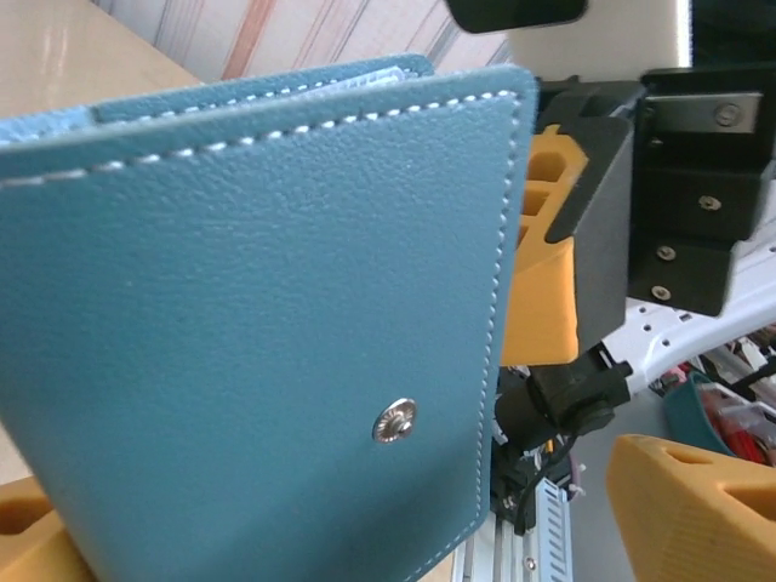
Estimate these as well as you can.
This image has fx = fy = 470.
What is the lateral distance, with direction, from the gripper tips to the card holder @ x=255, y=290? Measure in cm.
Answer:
Left by 1.6cm.
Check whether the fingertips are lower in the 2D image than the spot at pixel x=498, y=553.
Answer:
No.
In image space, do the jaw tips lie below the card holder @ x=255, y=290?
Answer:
Yes.
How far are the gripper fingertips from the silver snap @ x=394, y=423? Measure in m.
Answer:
0.021m.
